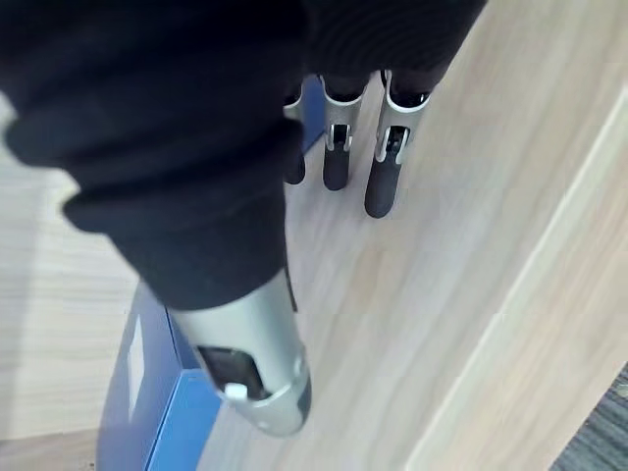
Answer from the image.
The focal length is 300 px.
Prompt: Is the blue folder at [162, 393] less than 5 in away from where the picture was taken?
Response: No.

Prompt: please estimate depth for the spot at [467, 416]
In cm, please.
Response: 12.0 cm.

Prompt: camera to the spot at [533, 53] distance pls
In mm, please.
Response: 110 mm.

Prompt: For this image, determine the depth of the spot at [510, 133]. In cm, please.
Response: 11.8 cm.

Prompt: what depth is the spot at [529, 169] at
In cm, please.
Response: 11.4 cm.

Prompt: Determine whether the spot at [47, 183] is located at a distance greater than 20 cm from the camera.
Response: Yes.

